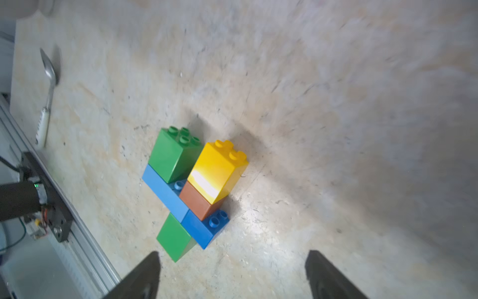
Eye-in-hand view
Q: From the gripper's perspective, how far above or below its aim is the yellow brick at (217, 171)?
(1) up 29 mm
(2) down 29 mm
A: 1
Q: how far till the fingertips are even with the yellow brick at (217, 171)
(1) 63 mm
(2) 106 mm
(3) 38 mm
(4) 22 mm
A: 3
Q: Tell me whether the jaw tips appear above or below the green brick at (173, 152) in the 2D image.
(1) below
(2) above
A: 1
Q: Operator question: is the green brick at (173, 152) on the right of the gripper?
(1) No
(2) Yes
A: 1
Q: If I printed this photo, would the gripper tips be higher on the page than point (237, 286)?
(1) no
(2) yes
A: 2
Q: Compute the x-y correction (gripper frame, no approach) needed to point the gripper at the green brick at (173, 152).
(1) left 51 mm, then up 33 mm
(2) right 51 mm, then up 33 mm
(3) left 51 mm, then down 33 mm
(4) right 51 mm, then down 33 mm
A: 1
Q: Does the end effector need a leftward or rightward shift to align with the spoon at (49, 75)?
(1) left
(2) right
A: 1
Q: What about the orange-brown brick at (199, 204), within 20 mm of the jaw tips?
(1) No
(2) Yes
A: 1
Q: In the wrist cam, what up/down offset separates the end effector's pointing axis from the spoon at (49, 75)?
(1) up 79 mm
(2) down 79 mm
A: 1
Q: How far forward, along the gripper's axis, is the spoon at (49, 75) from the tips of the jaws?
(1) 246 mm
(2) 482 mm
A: 1
